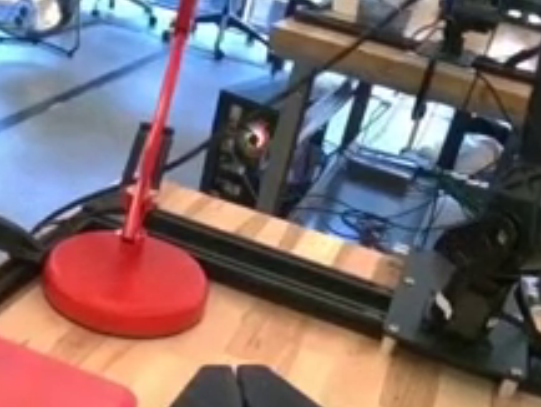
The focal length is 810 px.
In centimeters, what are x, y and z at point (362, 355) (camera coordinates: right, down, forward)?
(7.9, 13.5, 72.2)

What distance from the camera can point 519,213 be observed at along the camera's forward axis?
68.1cm

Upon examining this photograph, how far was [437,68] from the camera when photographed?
189.4 cm

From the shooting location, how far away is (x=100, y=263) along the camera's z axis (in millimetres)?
711

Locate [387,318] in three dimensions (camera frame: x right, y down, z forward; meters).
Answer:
(0.103, 0.106, 0.748)

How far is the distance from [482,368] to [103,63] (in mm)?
4075

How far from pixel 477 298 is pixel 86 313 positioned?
0.337 m

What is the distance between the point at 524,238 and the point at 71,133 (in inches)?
117.87

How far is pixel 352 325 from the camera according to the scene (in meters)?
0.760

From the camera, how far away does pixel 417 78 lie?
191.4 centimetres

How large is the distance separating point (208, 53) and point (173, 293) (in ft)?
14.478

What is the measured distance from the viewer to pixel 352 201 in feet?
9.573

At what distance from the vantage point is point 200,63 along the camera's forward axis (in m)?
4.776

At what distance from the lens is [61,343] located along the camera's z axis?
63.2 centimetres

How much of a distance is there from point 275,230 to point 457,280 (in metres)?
0.237

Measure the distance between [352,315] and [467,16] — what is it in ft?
4.378

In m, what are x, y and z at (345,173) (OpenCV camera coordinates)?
(0.260, -0.103, 3.039)

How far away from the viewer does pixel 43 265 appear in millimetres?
705
